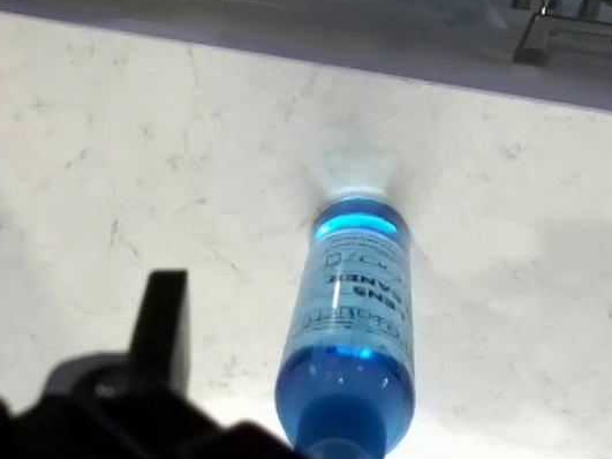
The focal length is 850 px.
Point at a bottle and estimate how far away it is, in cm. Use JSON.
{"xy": [344, 385], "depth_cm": 26.5}
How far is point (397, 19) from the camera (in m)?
0.627
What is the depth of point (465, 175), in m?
0.394
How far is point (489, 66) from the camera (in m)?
0.439
